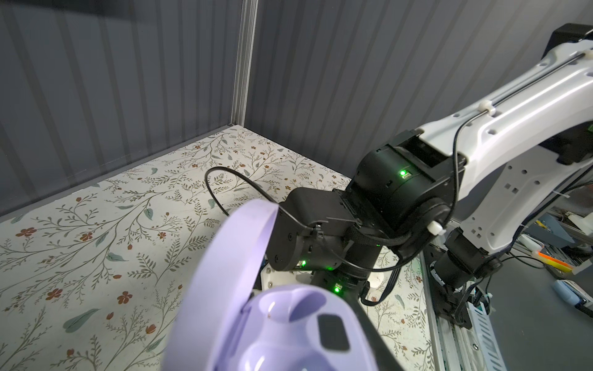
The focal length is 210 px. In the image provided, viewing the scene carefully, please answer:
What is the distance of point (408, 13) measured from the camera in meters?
0.541

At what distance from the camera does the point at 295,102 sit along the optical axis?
75.5 cm

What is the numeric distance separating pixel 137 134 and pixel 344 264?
0.566m

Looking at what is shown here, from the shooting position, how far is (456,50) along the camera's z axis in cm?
53.9

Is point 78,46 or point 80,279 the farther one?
point 78,46

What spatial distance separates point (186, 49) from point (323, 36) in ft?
1.288

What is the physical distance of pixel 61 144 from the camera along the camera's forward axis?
386 millimetres

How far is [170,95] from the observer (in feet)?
1.806

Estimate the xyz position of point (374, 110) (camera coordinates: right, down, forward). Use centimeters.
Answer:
(25.1, -22.5, 67.0)

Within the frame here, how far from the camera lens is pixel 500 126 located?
0.178 m

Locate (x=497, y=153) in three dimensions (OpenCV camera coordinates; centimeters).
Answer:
(18.0, -2.7, 18.6)

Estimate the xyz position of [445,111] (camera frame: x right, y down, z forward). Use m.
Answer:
(0.433, -0.199, 0.603)

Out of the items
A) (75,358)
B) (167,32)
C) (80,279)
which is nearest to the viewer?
(75,358)

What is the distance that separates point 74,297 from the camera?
0.279m

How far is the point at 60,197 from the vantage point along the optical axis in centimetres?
38.3

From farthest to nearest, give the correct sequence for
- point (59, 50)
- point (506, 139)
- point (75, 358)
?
1. point (59, 50)
2. point (75, 358)
3. point (506, 139)

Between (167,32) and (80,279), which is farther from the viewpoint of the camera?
(167,32)

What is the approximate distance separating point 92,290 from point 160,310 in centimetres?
9.8

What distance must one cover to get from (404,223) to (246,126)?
804mm

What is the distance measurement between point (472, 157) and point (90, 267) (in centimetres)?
49.5

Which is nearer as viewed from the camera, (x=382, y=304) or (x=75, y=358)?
(x=75, y=358)

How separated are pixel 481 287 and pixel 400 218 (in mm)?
534

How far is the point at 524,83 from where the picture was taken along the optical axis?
19.4 centimetres
